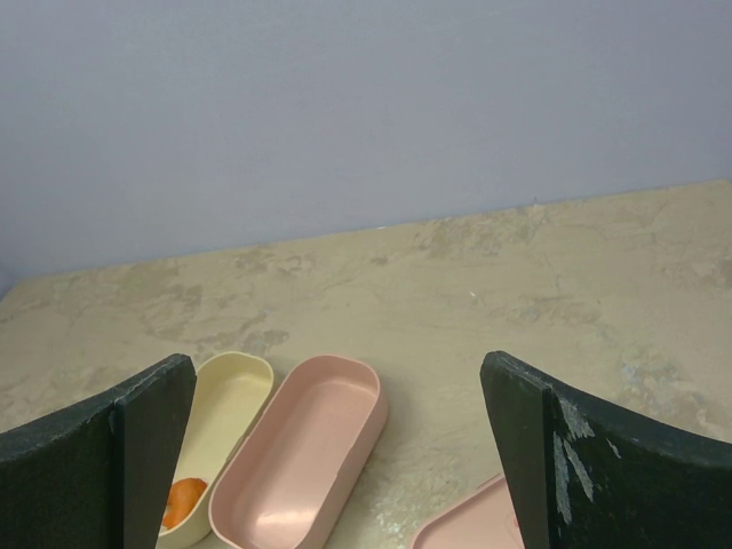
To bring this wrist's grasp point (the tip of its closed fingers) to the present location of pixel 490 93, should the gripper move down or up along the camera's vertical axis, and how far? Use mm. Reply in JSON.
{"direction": "up", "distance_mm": 226}

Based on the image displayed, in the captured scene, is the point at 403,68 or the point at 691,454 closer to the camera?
the point at 691,454

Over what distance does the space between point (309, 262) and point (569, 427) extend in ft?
1.952

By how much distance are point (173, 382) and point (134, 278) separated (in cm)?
72.4

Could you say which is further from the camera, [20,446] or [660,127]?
[660,127]

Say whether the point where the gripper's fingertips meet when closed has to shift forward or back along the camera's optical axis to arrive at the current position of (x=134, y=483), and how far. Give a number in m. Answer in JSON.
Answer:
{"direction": "back", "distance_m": 0.049}

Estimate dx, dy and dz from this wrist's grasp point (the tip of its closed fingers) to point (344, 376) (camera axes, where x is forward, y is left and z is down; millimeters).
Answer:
(356, 14, 76)

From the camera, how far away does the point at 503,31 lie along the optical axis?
0.505 meters

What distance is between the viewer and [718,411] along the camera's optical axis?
1.306ft

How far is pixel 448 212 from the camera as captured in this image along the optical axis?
662 millimetres

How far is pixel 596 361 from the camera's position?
0.456 meters

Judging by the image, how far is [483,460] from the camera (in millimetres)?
420

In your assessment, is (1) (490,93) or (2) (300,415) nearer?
(2) (300,415)

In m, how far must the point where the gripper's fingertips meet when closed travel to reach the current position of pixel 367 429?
0.307

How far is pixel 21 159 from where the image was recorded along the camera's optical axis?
70.1 cm

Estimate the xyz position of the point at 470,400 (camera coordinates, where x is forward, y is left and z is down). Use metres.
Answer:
(0.463, -0.096, 0.117)

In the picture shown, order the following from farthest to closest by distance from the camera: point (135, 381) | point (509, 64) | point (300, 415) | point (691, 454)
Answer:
1. point (509, 64)
2. point (300, 415)
3. point (135, 381)
4. point (691, 454)

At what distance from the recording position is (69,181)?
0.715 meters

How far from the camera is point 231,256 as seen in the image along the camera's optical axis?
0.738 meters

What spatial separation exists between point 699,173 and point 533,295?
248 mm

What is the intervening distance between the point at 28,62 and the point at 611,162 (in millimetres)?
714

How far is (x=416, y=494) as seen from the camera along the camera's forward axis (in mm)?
414

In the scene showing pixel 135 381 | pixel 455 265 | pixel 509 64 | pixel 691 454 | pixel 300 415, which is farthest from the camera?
pixel 455 265

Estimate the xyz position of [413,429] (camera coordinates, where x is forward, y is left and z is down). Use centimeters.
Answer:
(45.7, -4.3, 14.3)

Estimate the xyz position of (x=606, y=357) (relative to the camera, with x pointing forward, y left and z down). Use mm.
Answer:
(458, -218, 76)

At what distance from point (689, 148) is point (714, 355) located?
0.251 metres

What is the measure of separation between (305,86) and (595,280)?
0.382 meters
